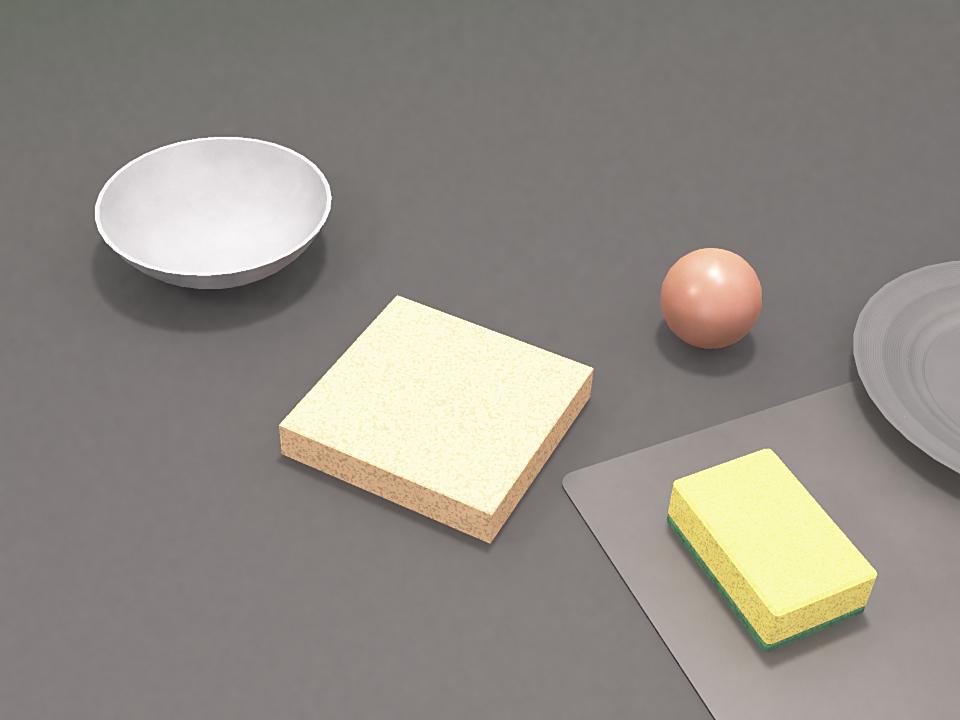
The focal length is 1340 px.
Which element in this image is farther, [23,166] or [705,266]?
[23,166]

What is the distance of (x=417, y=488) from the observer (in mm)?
777

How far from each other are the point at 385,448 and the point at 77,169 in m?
0.405

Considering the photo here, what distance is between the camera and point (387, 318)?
878mm

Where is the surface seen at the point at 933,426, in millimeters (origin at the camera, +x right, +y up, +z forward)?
(283, -42, 839)

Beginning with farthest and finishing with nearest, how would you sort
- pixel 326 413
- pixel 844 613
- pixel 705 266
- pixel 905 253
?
1. pixel 905 253
2. pixel 705 266
3. pixel 326 413
4. pixel 844 613

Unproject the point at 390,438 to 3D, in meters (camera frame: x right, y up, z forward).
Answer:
(-0.053, -0.047, 0.799)

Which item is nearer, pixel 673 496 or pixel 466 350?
pixel 673 496

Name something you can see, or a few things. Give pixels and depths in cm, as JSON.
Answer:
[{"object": "sponge", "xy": [769, 549], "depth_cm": 73.2}, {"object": "bowl", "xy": [213, 211], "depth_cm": 99.4}]

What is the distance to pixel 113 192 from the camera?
952 mm

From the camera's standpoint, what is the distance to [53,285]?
0.934m

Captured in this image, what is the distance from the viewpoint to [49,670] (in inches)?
27.75

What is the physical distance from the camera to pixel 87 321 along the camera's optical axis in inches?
35.73

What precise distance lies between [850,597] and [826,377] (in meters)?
0.203

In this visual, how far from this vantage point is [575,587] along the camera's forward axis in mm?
755

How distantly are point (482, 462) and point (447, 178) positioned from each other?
0.326m

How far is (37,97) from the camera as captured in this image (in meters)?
1.110

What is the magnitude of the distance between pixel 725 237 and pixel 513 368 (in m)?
0.241
